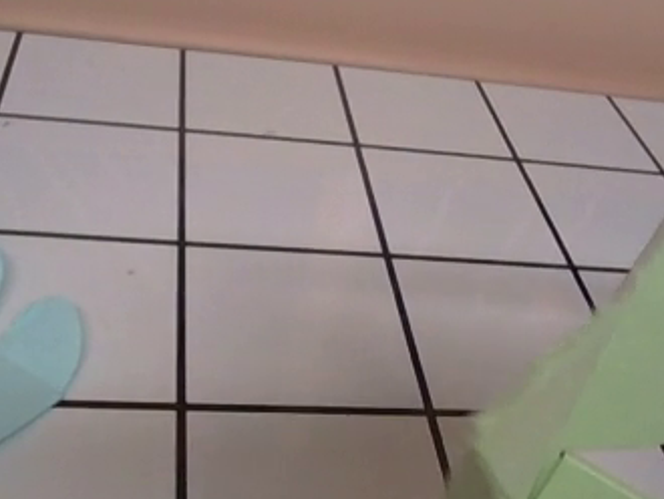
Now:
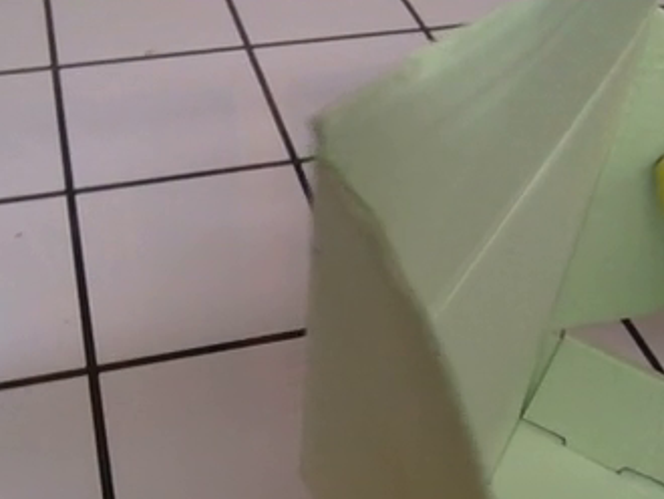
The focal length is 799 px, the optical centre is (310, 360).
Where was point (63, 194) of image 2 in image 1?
[175, 244]
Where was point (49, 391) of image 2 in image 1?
[139, 418]
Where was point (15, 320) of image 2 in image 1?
[117, 349]
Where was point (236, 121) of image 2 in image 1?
[338, 210]
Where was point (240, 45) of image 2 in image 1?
[350, 142]
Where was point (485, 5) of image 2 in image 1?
[575, 148]
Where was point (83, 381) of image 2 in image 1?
[171, 415]
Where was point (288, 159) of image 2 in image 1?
[381, 253]
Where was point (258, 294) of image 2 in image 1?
[339, 369]
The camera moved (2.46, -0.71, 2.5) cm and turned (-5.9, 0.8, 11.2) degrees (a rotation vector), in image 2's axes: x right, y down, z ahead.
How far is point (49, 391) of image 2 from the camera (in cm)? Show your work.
Match in image 1: (139, 418)
Lens distortion: small
Without the rotation = (139, 418) rotated by (5.9, -0.8, -11.2) degrees = (135, 369)
Shift in x = 135 - 49 = 86 px
Pixels from centre = 135 - 310 = -175 px
Depth = (focal length · move right - pixels from centre · move ahead) / shift = (799 · 2.46 - (-175) · 2.5) / 86 = (1965.54 - (-437.5)) / 86 = 2403.04 / 86 = 27.9 cm
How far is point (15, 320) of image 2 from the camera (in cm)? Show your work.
Match in image 1: (117, 349)
Lens distortion: small
Without the rotation = (117, 349) rotated by (5.9, -0.8, -11.2) degrees = (98, 306)
Shift in x = 98 - 15 = 83 px
Pixels from centre = 98 - 310 = -212 px
Depth = (focal length · move right - pixels from centre · move ahead) / shift = (799 · 2.46 - (-212) · 2.5) / 83 = (1965.54 - (-530)) / 83 = 2495.54 / 83 = 30.1 cm
